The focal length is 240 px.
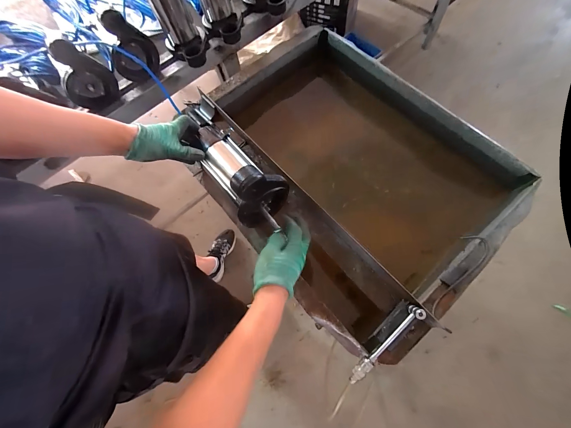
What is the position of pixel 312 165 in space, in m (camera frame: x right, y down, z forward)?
(0.092, -0.165, 0.834)

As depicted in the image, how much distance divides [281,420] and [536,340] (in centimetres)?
122.5

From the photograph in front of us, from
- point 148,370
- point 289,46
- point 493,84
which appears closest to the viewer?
point 148,370

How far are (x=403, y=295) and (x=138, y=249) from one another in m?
0.462

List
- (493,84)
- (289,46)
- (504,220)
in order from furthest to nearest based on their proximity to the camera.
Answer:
(493,84) → (289,46) → (504,220)

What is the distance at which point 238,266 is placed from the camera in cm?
128.7

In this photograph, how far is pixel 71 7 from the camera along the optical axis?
853mm

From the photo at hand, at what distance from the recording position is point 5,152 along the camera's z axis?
33.2 cm

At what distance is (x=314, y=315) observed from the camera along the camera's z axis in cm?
47.3

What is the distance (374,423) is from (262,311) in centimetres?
108.5

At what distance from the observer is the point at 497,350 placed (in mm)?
1052

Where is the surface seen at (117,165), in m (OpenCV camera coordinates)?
(-0.993, -0.289, 1.447)

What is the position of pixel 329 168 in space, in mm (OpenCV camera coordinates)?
(148, -151, 816)

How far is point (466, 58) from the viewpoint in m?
1.656

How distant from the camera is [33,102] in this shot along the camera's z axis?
335 mm

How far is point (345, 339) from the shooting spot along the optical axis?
46.2cm

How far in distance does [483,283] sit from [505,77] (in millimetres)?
1368

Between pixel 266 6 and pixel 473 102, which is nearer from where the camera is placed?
pixel 266 6

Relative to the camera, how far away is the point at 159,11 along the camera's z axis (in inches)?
25.80

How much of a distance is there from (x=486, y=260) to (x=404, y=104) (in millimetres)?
448

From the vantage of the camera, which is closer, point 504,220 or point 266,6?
point 504,220

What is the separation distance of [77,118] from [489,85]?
2223 millimetres

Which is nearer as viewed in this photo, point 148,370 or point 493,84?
point 148,370
